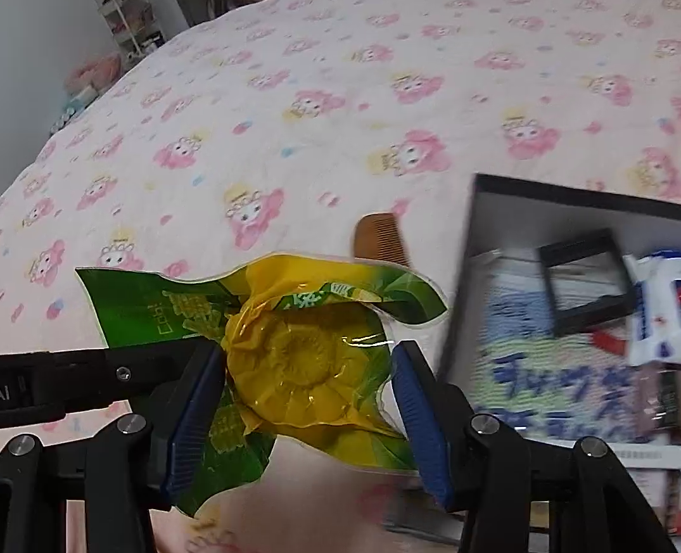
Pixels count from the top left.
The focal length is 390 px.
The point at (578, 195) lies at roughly 9 in from the camera.
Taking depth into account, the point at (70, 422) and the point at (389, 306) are 15 in apart.
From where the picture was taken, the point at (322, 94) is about 22 in away.
